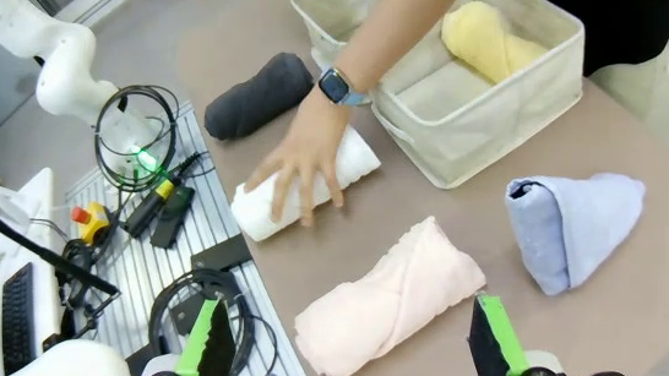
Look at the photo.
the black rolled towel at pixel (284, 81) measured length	20.5 cm
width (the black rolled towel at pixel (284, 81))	8.2 cm
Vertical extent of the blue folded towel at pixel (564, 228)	18.6 cm
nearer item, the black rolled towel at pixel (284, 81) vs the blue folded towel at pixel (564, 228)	the blue folded towel
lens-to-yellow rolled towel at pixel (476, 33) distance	64.8 cm
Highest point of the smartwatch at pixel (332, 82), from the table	17.6 cm
